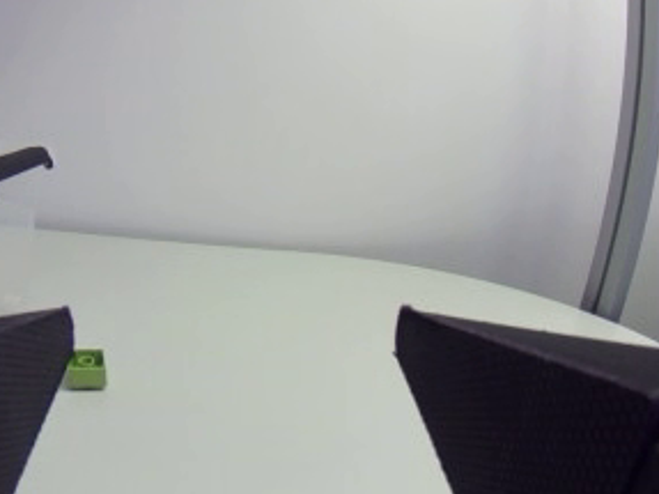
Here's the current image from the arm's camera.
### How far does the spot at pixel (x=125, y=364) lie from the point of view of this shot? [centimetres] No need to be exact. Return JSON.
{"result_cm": 43}

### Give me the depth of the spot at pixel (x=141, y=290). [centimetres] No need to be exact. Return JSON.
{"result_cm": 59}

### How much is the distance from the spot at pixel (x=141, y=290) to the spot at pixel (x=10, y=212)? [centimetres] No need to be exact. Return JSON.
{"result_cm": 24}

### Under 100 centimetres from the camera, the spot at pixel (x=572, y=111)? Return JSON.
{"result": true}

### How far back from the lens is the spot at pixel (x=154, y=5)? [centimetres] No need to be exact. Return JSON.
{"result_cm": 68}

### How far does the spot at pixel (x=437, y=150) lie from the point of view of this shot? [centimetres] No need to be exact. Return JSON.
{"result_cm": 83}

